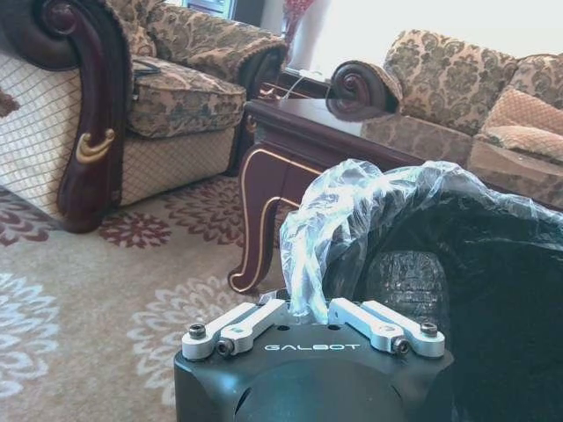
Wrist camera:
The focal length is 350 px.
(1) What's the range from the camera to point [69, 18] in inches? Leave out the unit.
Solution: 28.5
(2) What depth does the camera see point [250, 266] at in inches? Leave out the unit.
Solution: 36.1
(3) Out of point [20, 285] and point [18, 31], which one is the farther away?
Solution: point [20, 285]
